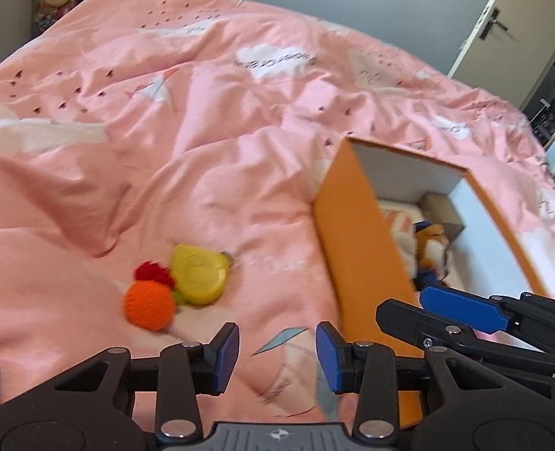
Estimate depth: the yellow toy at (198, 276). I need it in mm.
294

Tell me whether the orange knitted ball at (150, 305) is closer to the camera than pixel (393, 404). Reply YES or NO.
NO.

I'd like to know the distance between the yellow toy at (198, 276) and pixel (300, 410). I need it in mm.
150

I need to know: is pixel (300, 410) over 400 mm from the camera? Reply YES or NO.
NO.

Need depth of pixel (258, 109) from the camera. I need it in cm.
49.5

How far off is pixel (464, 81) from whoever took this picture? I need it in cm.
183.3

